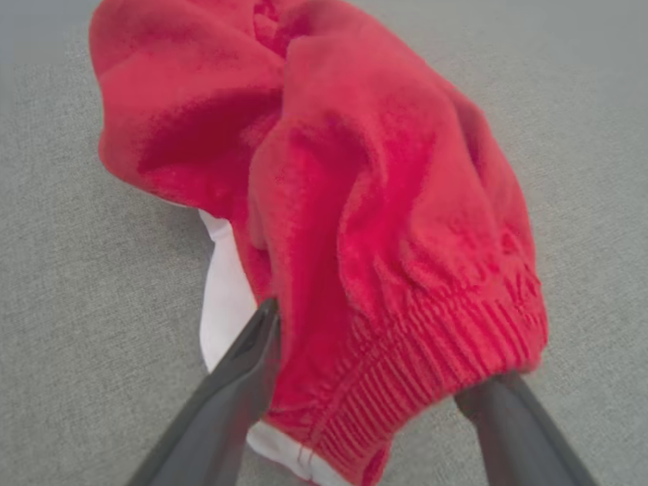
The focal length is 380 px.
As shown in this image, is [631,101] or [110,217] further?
[631,101]

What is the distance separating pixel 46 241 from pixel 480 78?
250 millimetres

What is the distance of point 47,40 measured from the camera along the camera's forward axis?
0.227 metres

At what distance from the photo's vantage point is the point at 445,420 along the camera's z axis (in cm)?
13.6

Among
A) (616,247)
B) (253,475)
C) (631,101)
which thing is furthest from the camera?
(631,101)

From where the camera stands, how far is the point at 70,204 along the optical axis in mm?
170

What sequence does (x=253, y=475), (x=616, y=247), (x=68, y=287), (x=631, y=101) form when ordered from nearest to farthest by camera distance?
1. (x=253, y=475)
2. (x=68, y=287)
3. (x=616, y=247)
4. (x=631, y=101)

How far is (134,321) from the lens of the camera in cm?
14.5

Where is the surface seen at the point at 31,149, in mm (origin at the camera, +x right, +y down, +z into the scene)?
(-136, -44, 185)

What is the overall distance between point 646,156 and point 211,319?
10.54 inches

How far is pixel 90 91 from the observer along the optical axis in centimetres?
20.4

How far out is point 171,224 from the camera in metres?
0.165

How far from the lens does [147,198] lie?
17.1cm

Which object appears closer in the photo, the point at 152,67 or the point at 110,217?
the point at 152,67

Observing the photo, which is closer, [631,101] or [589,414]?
[589,414]

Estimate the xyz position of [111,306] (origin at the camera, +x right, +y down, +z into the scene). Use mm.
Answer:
(-79, 24, 148)

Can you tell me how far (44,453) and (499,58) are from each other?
312mm

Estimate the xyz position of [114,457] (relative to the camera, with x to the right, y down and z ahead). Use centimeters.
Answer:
(-6.7, 6.8, 12.5)

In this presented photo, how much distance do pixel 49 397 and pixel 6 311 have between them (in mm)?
40

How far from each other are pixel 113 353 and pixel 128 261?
1.42 inches

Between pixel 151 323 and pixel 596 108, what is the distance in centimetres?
28.8

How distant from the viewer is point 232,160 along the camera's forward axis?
0.139 meters

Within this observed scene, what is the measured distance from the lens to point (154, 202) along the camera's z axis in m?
0.170
